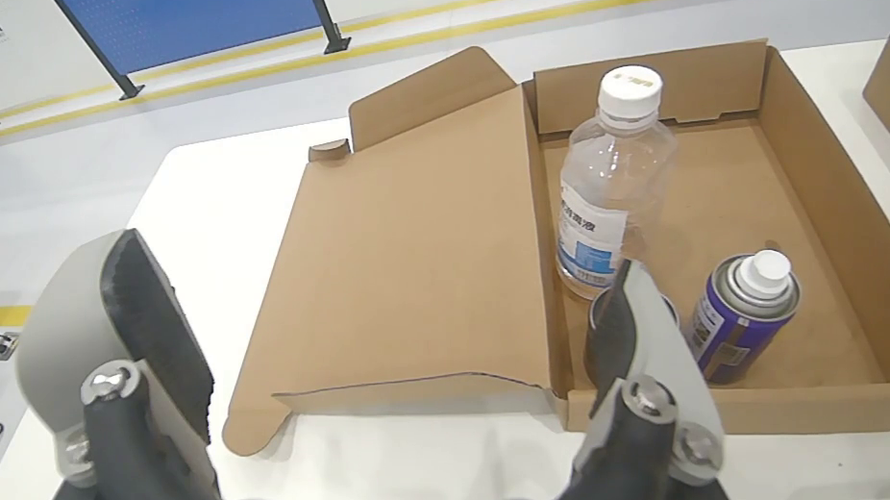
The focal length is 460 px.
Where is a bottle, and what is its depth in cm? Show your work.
Location: (613, 189)
Edges: (562, 164), (658, 197)
Span in pixels = sqrt((658 - 562)^2 + (197 - 164)^2) = 102 px
Real span: about 5.7 cm
Distance from the camera = focal length * real span / span in pixels = 460 * 5.7 / 102 = 25.7 cm
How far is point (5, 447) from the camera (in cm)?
136.9
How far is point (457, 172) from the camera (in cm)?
42.3
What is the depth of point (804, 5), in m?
1.668
